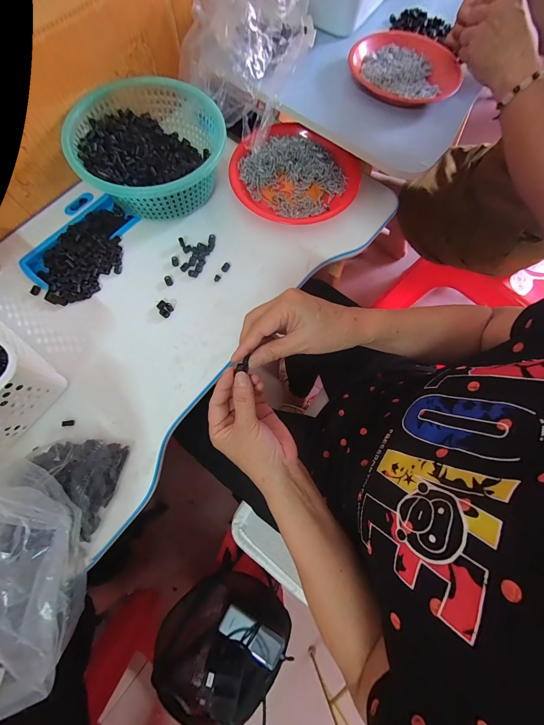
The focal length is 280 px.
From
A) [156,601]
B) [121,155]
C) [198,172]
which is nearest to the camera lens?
[198,172]

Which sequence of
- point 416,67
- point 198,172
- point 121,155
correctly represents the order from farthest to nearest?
point 416,67, point 121,155, point 198,172

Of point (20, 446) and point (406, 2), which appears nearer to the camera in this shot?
point (20, 446)

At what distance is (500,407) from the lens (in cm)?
20.6

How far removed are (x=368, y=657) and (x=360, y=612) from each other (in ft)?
0.116

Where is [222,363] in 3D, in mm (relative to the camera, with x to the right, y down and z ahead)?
(-76, 1, 428)

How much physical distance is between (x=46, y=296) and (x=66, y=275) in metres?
0.046

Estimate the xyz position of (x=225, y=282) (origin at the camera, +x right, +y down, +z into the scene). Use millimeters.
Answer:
(-77, -133, 461)

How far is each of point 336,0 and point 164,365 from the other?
75.3cm

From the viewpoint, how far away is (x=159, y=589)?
0.862 m

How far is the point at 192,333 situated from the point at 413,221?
57.8 centimetres

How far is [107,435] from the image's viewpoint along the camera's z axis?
0.391 m

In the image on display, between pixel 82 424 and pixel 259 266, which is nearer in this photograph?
pixel 82 424

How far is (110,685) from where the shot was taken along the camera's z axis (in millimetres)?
784

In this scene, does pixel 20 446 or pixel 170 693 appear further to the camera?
pixel 170 693

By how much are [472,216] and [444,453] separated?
1.992 feet

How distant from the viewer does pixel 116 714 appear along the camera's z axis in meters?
0.775

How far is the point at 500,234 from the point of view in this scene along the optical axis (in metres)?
0.570

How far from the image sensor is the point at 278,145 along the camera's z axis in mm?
509

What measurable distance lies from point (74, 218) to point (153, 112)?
244mm

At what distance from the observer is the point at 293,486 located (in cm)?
27.9

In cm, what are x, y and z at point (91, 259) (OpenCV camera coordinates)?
(-30.3, -17.3, 46.7)

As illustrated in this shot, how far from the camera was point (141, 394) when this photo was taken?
41.2 cm
